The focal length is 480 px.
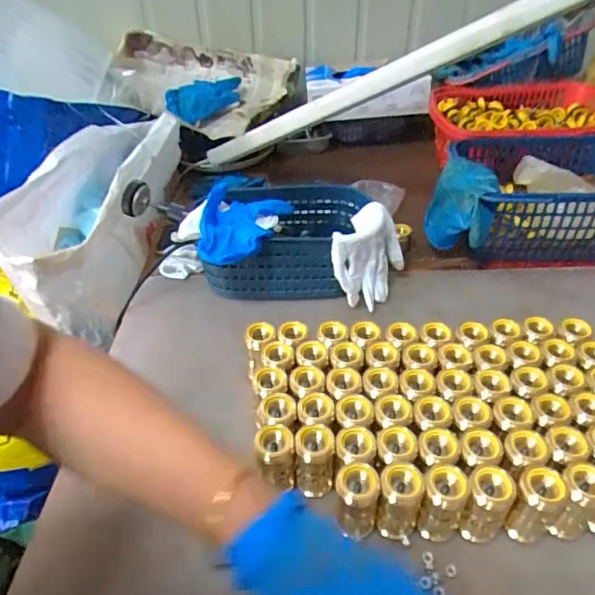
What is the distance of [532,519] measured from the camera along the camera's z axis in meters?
0.354

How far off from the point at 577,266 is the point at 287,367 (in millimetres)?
419

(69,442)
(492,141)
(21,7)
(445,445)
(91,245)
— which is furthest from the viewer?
(21,7)

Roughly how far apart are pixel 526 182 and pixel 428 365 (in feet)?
1.046

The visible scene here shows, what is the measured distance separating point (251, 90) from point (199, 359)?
68.2 cm

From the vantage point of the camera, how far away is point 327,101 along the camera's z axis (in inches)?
26.82

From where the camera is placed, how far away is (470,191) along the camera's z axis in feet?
1.879

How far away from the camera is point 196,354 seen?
0.540m

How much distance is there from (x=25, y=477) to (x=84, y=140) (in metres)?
0.646

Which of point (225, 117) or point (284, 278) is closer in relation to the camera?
point (284, 278)

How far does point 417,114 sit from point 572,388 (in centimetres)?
62.2

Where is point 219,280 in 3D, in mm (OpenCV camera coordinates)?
(-94, -21, 587)

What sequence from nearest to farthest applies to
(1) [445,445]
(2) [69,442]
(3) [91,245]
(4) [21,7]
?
(2) [69,442], (1) [445,445], (3) [91,245], (4) [21,7]

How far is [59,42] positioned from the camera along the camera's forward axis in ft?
2.733

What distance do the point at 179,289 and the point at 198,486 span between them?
0.408 m

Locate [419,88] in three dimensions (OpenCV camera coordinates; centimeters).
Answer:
(20.3, -35.0, 80.7)

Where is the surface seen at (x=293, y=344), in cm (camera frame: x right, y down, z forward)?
(-0.4, 4.6, 46.5)

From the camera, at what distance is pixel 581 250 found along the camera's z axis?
613 millimetres

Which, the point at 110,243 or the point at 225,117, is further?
the point at 225,117

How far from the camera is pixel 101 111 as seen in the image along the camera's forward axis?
29.33 inches

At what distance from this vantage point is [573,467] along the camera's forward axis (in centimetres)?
35.7

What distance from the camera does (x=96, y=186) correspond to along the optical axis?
0.726 metres

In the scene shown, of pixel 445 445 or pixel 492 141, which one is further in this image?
pixel 492 141
